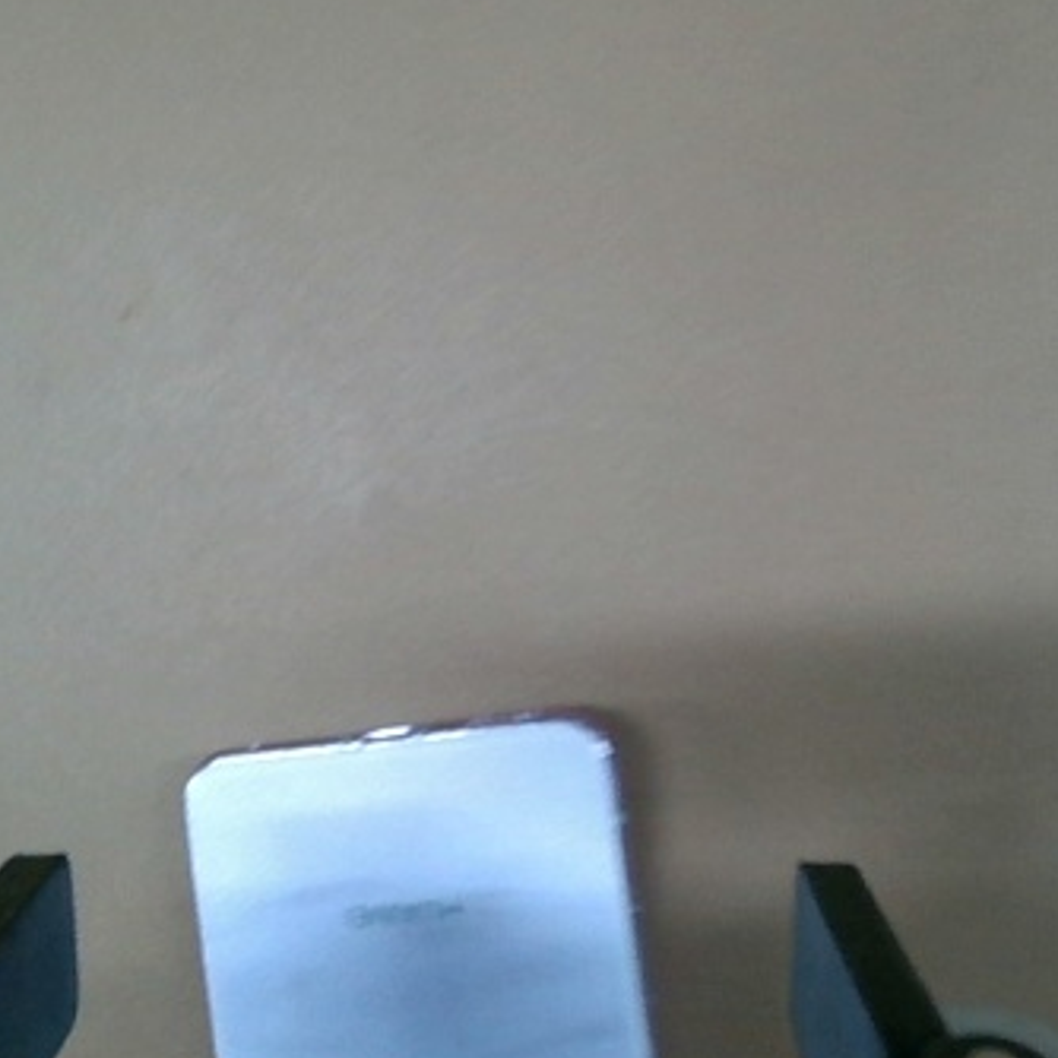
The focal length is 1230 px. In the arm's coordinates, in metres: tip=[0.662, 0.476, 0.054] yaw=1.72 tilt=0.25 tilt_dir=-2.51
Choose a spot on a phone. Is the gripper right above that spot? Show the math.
Phone: at (426, 980)
Spot straight below the gripper: (492, 827)
Error right in the picture ≈ -0.012 m
Error up in the picture ≈ -0.026 m
Picture right, in the arm's axes = (cos(yaw), sin(yaw)) = (cos(1.72), sin(1.72)) = (-0.149, 0.989)
Picture up, in the arm's axes = (-sin(yaw), cos(yaw)) = (-0.989, -0.149)
Move = error right × picture right + error up × picture up = -0.012 × (-0.149, 0.989) + (-0.026) × (-0.989, -0.149) = (0.028, -0.008) m
Target = tip + move = (0.662, 0.476) + (0.028, -0.008) = (0.690, 0.468) m
Length of the move = √(0.028² + (-0.008)²) = 0.029 m
Lined up (within 0.02 m)? 0.029 ≥ 0.02, so no
